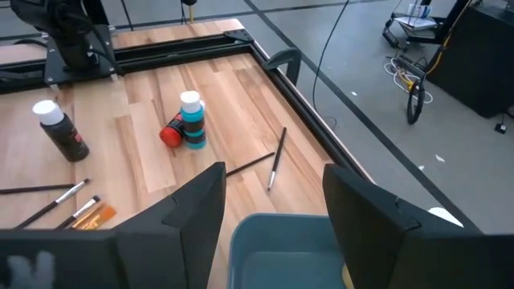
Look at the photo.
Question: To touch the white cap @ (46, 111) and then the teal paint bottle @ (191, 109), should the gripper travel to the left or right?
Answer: Right.

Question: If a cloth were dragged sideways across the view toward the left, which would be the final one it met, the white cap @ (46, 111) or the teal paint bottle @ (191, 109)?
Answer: The white cap.

